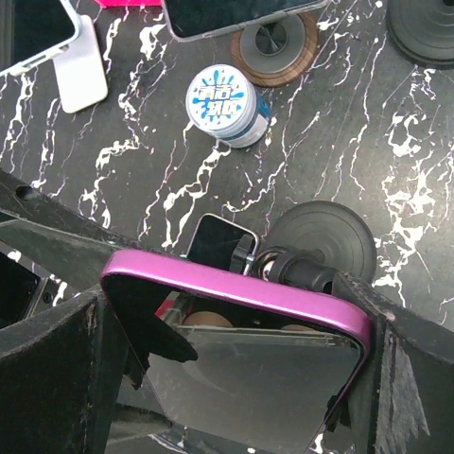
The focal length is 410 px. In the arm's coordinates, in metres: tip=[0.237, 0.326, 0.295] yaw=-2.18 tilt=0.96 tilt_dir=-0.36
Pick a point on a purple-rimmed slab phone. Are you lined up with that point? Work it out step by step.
Purple-rimmed slab phone: pixel (243, 359)
Where the gripper would land if it went straight down: (235, 279)
Offset right in the image: about 0.013 m
Offset up in the image: about -0.021 m
Image right, in the arm's axes = (cos(yaw), sin(yaw)) = (cos(-2.18), sin(-2.18)) = (-0.572, -0.820)
Image up, in the arm's axes = (-sin(yaw), cos(yaw)) = (0.820, -0.572)
Move = offset right * image right + offset up * image up = 0.013 * (-0.572, -0.820) + (-0.021) * (0.820, -0.572) = (-0.025, 0.001) m
Target = tip + move = (0.237, 0.326) + (-0.025, 0.001) = (0.212, 0.327) m
Distance to move = sqrt((-0.025)^2 + 0.001^2) = 0.025 m
Lined up (within 0.02 m)? 0.025 >= 0.02, so no
